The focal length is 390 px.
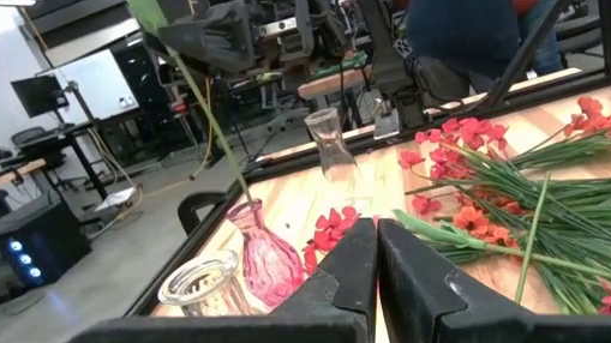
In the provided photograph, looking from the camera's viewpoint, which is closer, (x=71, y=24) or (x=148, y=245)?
(x=148, y=245)

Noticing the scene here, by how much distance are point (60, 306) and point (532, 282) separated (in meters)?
3.288

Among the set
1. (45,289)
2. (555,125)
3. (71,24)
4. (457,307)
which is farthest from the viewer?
(71,24)

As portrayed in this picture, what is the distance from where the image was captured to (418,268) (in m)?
0.073

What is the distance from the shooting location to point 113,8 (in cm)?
520.7

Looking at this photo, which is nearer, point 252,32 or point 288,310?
point 288,310

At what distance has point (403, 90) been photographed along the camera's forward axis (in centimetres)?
71.7

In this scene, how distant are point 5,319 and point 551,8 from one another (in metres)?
3.765

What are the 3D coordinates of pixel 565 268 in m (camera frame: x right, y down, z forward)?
(0.201, 0.075, 0.282)

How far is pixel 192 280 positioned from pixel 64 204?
3976mm

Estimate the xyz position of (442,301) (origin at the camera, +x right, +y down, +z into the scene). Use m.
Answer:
(0.022, 0.021, 0.060)

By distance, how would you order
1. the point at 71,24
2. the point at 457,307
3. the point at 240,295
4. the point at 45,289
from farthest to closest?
1. the point at 71,24
2. the point at 45,289
3. the point at 240,295
4. the point at 457,307

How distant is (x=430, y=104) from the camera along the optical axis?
32.39 inches

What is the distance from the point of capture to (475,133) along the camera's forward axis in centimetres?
48.0

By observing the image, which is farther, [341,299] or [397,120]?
[397,120]

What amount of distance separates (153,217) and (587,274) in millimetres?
4132

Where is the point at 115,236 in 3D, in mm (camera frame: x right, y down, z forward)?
(-1807, 628, 3873)

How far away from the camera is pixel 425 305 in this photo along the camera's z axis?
6.2 cm

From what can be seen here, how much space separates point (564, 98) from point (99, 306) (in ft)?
9.371

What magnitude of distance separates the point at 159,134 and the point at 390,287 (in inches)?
218.53

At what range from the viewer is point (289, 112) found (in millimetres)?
5057

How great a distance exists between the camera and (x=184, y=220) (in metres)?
0.758

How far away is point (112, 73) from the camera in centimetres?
490.3
